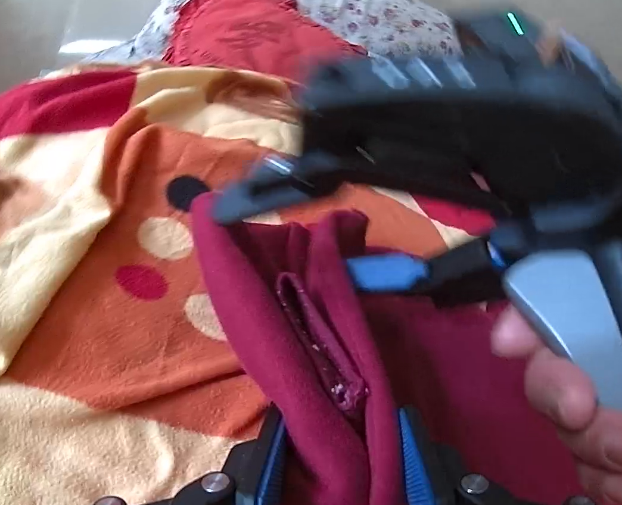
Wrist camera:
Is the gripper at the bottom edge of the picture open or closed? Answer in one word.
Open

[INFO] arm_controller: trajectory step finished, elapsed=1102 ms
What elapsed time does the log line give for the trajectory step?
The log line gives an elapsed time of 1102 ms.

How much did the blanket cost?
Can't tell from the photo.

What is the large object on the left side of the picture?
It is a soft blanket in orange, cream and red with colored spots.

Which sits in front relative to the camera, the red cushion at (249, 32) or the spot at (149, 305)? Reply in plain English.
The spot at (149, 305) is nearer the lens.

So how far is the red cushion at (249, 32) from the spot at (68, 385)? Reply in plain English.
71.3 cm

